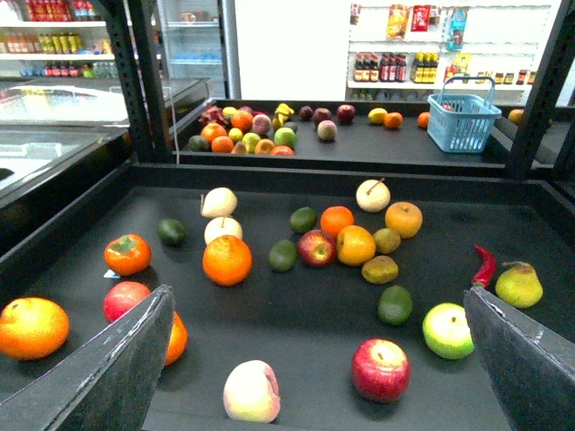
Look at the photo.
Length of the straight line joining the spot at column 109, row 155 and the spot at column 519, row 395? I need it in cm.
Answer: 108.6cm.
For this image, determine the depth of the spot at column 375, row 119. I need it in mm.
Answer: 1773mm.
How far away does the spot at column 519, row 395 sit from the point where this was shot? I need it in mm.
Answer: 80mm.
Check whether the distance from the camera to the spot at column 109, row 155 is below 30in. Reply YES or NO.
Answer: NO.
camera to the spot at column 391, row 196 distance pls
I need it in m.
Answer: 1.070m.
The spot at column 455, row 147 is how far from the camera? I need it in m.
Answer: 1.447m.
